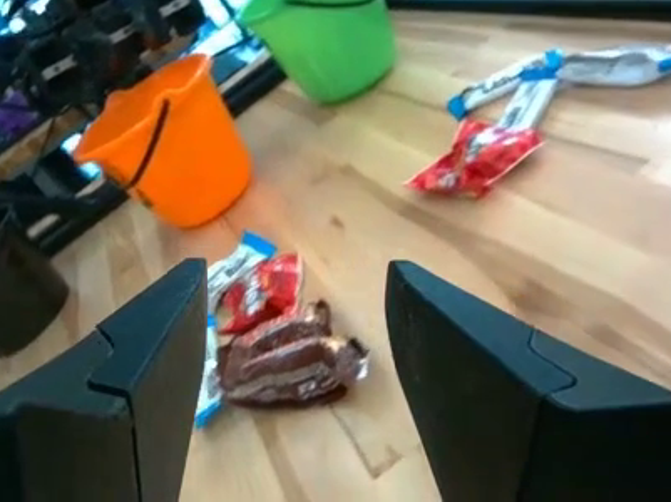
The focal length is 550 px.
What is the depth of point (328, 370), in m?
0.305
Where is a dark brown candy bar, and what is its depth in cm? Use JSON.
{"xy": [312, 367], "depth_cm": 31.1}
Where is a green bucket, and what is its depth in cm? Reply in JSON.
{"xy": [315, 14], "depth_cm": 51.9}
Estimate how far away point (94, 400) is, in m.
0.058
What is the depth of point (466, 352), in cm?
7.3
